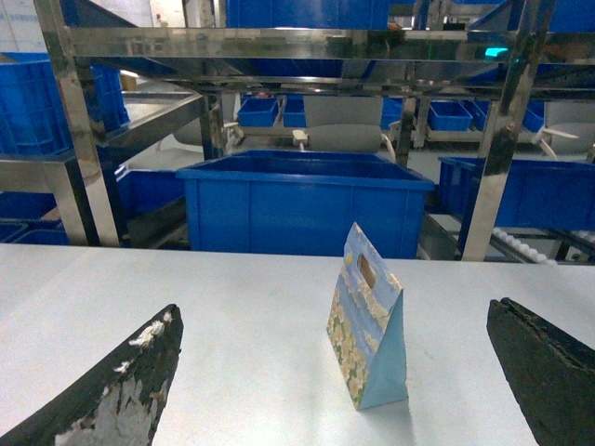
The spot at x=161, y=289 or the spot at x=565, y=387: which one is nearer the camera?
the spot at x=565, y=387

Depth reading at the spot at x=294, y=390? Roughly is fine.
40 cm

Estimate how far from the lens the spot at x=188, y=310 is. Roughly is fine.
52 cm

Distance from camera: which is greater, the spot at x=394, y=426 or the spot at x=164, y=125?
the spot at x=164, y=125

Distance of the spot at x=188, y=310 relative to the spot at x=565, y=387? Roughly is fine.
50 cm

Can you tell how far the spot at x=523, y=190 is from the camera? Roughly is fine.
99 cm

